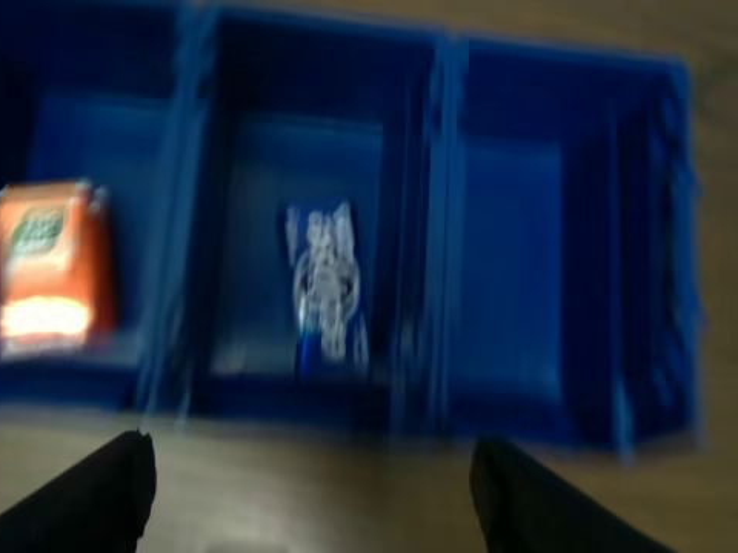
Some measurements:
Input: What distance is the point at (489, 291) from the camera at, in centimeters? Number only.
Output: 27.4
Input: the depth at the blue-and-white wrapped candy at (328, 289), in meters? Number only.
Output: 0.233
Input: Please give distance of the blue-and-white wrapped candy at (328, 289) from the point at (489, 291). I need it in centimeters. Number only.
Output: 9.2
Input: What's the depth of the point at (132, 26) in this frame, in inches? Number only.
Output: 7.6
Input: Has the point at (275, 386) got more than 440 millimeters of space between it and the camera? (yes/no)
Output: no
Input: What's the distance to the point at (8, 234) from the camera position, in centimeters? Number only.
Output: 18.9
